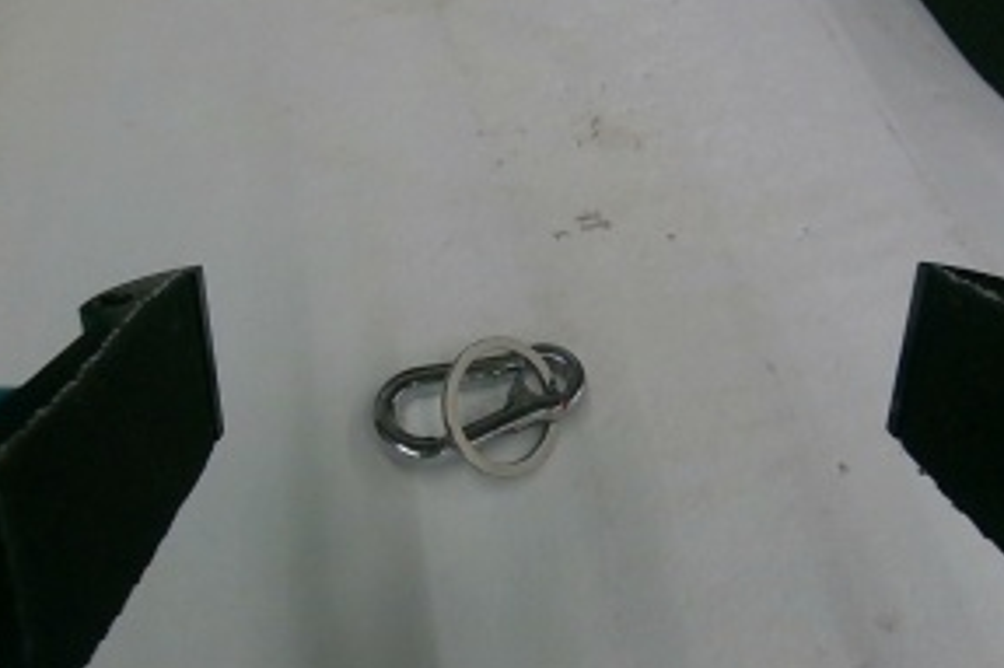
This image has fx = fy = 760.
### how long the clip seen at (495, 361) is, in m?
Around 0.040m, longest side.

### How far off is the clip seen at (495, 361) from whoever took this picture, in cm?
The clip seen at (495, 361) sits about 17.5cm away.

